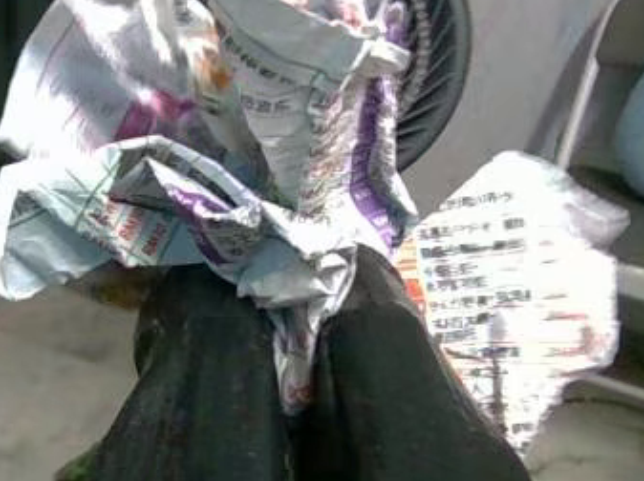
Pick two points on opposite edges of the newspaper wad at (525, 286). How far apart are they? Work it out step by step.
True span ≈ 3.1 cm
Opposite edges: (442, 205), (606, 365)
Span in pixels = √((606 - 442)² + (365 - 205)²) = 229 px
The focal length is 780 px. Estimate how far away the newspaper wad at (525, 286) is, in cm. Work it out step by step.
Distance from the camera = focal length × true span / span in pixels = 780 × 3.1 / 229 = 10.6 cm
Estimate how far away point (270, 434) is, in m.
0.063
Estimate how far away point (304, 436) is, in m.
0.076
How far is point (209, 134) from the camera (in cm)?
8.4
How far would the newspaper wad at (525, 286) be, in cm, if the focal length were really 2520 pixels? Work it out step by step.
Distance from the camera = focal length × true span / span in pixels = 2520 × 3.1 / 229 = 34.1 cm
